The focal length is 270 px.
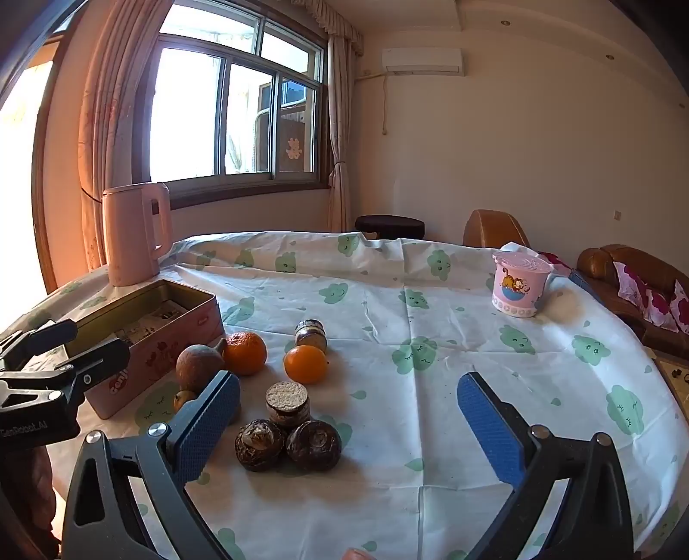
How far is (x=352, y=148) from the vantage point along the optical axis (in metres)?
2.354

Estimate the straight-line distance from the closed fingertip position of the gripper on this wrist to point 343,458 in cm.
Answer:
8.4

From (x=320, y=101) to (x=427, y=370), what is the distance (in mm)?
2562

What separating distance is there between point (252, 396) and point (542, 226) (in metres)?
2.627

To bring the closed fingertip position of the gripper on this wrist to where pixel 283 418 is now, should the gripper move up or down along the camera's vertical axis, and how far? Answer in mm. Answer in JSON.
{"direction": "down", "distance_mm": 50}

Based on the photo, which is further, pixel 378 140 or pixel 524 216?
pixel 378 140

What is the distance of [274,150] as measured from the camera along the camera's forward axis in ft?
5.646

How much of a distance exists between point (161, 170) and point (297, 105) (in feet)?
4.644

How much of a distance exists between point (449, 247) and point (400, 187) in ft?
7.158

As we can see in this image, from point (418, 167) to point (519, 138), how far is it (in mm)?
1056

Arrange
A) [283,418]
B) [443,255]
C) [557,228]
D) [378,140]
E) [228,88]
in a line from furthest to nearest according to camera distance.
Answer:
[378,140] > [557,228] > [228,88] > [443,255] > [283,418]

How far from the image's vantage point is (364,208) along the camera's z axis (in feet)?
8.668

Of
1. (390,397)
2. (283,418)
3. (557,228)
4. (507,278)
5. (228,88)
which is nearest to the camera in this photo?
(283,418)

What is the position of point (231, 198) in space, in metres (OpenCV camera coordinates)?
(-0.718, -0.609, 1.445)

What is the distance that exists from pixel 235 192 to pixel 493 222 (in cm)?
154.1

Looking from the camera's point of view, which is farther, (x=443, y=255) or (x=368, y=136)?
(x=368, y=136)

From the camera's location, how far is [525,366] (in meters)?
0.247

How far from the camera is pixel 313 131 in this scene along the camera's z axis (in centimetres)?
206.2

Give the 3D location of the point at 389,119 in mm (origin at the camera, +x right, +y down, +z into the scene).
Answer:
(410, -1742, 2164)

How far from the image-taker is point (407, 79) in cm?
189.6

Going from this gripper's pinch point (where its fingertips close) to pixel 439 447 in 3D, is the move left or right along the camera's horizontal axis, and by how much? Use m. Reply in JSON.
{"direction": "right", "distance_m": 0.068}

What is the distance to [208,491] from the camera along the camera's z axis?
122 millimetres

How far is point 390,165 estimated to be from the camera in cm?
235.2

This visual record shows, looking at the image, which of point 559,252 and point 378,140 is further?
point 378,140

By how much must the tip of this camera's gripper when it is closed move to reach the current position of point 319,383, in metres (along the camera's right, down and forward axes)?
(-0.027, 0.043, 0.105)

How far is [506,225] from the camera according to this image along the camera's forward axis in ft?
4.002

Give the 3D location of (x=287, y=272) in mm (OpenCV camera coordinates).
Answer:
(-107, -43, 467)
